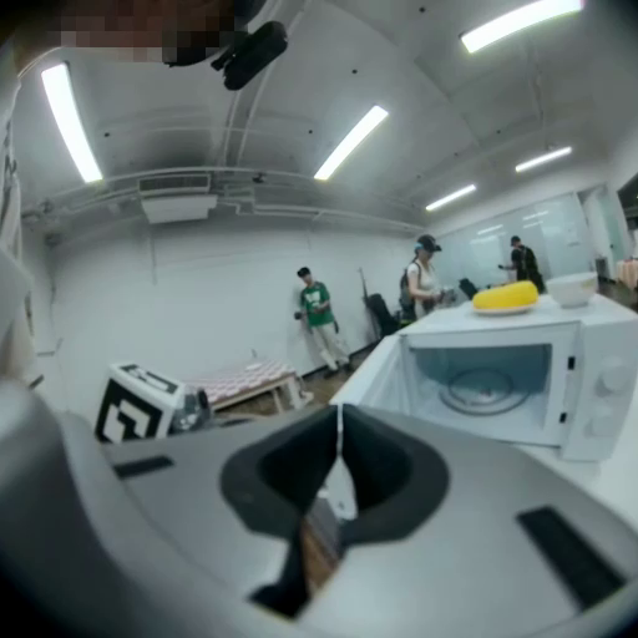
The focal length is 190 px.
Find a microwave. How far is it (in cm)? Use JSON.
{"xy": [467, 370], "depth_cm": 51.0}
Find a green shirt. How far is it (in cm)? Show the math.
Location: (313, 295)
Edges: (310, 285), (323, 324)
Span in pixels = √((323 − 310)² + (324 − 285)²) = 41 px
Real span ≈ 64.1 cm
Distance from the camera = focal length × real span / span in pixels = 190 × 64.1 / 41 = 297.0 cm
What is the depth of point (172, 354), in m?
2.076
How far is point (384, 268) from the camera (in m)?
4.614
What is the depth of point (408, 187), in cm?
431.2
